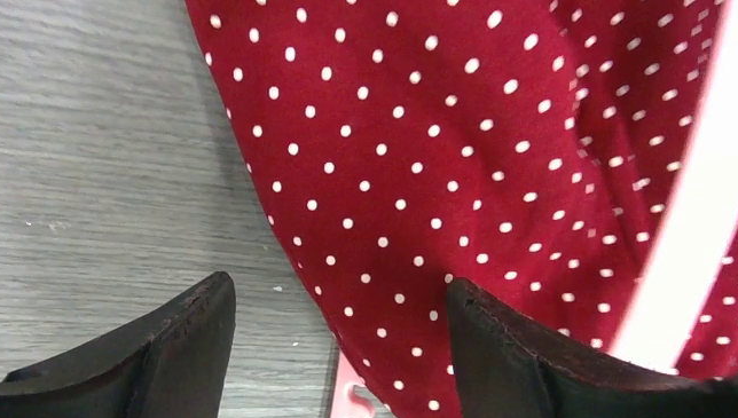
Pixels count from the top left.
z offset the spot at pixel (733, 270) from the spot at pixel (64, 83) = 7.4 centimeters
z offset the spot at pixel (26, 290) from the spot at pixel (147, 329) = 5.5 centimeters
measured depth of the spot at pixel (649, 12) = 16.3 centimeters
